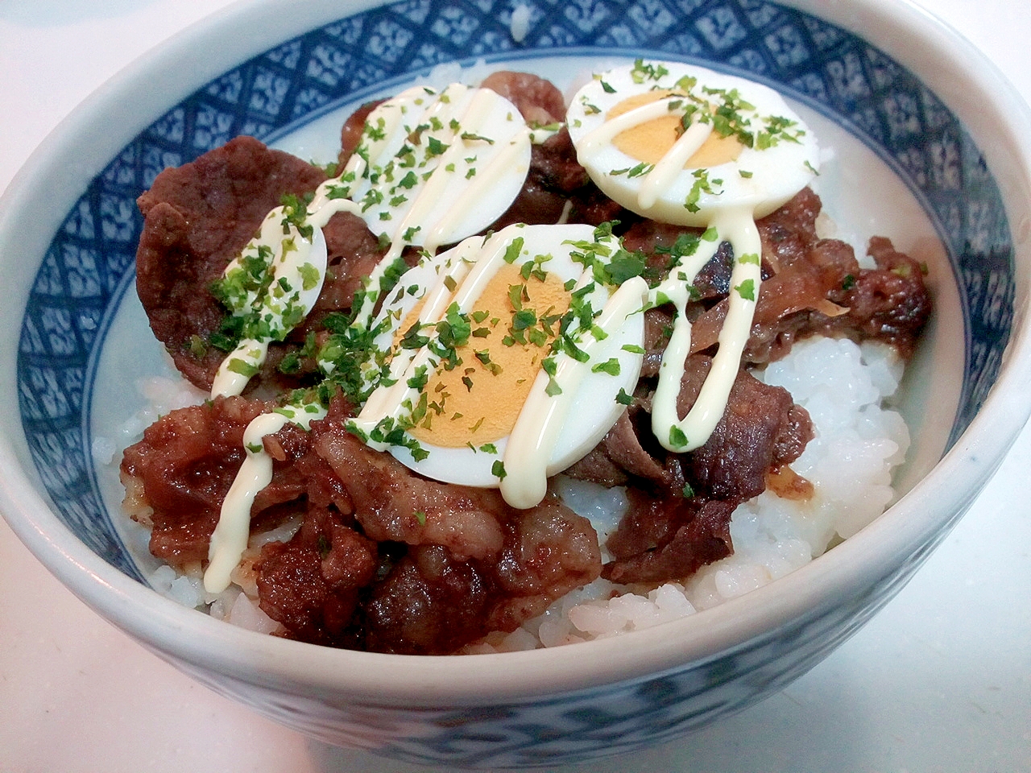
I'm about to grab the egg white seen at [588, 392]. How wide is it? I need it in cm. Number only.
3.9
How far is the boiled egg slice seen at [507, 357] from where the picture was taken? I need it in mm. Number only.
166
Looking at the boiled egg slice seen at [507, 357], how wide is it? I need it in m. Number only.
0.038
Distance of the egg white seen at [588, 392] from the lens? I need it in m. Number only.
0.161
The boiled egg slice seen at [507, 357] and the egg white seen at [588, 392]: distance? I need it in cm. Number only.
1.4
